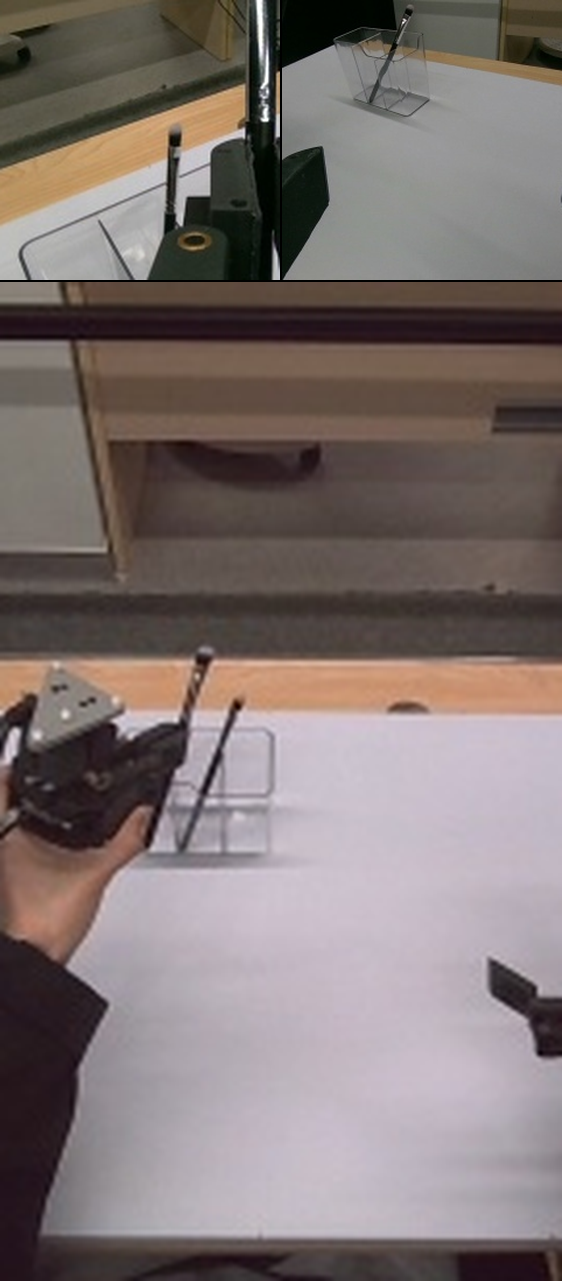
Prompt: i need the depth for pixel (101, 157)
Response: roughly 46.0cm

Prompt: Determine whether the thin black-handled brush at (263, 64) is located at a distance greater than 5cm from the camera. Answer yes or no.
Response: yes

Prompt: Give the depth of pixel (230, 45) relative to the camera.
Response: roughly 175.7cm

